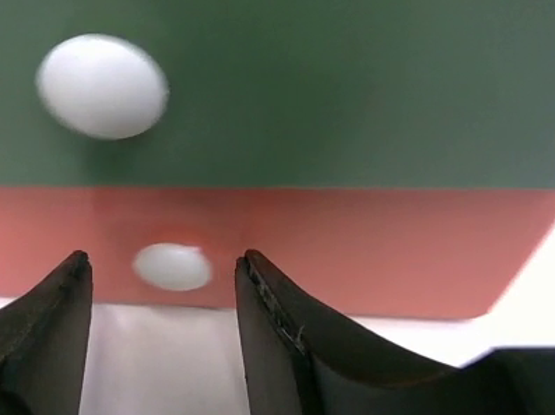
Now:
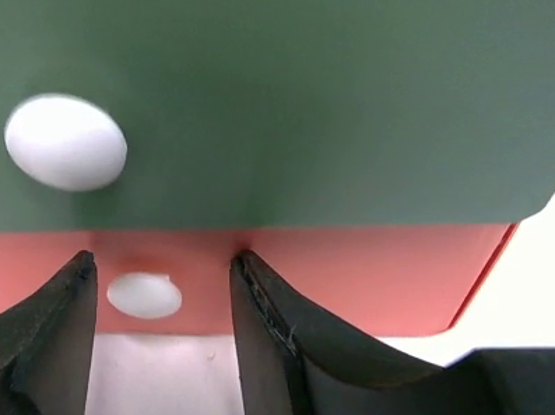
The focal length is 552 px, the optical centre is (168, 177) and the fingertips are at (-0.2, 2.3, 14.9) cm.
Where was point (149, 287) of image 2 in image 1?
[177, 256]
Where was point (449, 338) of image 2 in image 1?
[483, 326]
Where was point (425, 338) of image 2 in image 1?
[458, 324]
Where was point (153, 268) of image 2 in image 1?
[183, 235]
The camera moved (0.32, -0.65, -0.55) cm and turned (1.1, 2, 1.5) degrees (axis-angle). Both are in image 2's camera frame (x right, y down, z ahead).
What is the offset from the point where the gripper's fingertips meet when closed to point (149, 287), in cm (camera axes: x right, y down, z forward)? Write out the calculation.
In image 1: (177, 256)
Lens distortion: small
Without the rotation = (177, 256) rotated by (-1.1, -2, -1.5) degrees = (160, 267)
Parallax in y = 267 − 287 = -20 px
Pixels from centre = 267 − 177 = 90 px
Depth = (focal length × move down − pixels from centre × move ahead) ÷ parallax = (552 × (-0.65) − 90 × (-0.55)) ÷ (-20) = (-358.8 − (-49.5)) ÷ (-20) = -309.3 ÷ (-20) = 15.5 cm
Right of the camera = (x − centre x) × depth ÷ focal length = (149 − 168) × 15.5 ÷ 552 = -0.5 cm
Down from the camera = (y − centre y) × depth ÷ focal length = (287 − 177) × 15.5 ÷ 552 = 3.1 cm
From the fingertips = (right, down, depth) − fingertips = (-0.5, 3.1, 15.5) − (-0.2, 2.3, 14.9) = (-0.3, 0.8, 0.6) cm
If I closed now, would that point be between the fingertips? yes
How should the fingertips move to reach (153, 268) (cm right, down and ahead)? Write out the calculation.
In image 1: (183, 235)
Lens distortion: small
Without the rotation = (183, 235) rotated by (-1.1, -2, -1.5) degrees = (165, 246)
Parallax in y = 246 − 268 = -22 px
Pixels from centre = 246 − 177 = 69 px
Depth = (focal length × move down − pixels from centre × move ahead) ÷ parallax = (552 × (-0.65) − 69 × (-0.55)) ÷ (-22) = (-358.8 − (-37.95)) ÷ (-22) = -320.85 ÷ (-22) = 14.6 cm
Right of the camera = (x − centre x) × depth ÷ focal length = (153 − 168) × 14.6 ÷ 552 = -0.4 cm
Down from the camera = (y − centre y) × depth ÷ focal length = (268 − 177) × 14.6 ÷ 552 = 2.4 cm
From the fingertips = (right, down, depth) − fingertips = (-0.4, 2.4, 14.6) − (-0.2, 2.3, 14.9) = (-0.2, 0.1, -0.3) cm
If I closed now, would that point be between the fingertips? yes
